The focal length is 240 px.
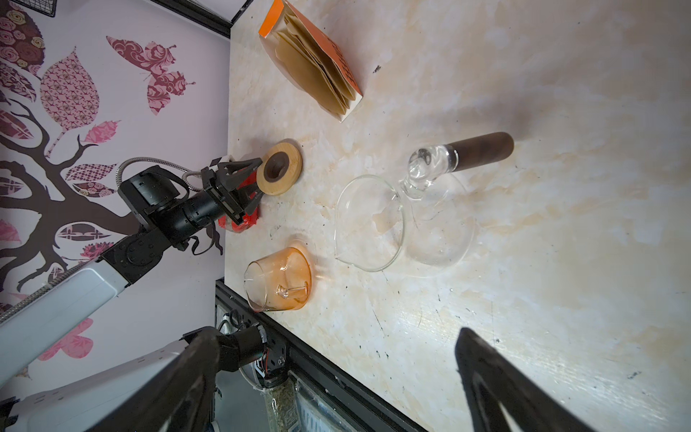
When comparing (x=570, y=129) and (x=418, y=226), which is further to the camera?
(x=418, y=226)

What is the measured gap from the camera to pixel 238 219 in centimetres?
46.6

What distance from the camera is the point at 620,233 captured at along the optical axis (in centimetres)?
17.5

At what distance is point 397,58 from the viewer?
308mm

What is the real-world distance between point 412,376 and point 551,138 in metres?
0.272

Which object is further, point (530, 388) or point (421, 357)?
point (421, 357)

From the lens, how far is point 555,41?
7.89 inches

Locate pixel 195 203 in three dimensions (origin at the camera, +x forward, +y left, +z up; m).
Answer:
(0.423, 0.244, 0.003)

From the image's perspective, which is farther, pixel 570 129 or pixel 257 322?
pixel 257 322

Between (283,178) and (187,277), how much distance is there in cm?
50.1

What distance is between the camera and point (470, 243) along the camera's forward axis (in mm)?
245

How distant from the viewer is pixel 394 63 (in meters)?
0.310

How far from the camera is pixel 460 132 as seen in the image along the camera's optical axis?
253 millimetres

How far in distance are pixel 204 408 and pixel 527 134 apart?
280 millimetres

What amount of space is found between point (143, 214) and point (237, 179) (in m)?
0.152

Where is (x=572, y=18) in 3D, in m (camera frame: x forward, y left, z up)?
(0.194, -0.190, 0.140)

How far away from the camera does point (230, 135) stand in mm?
695
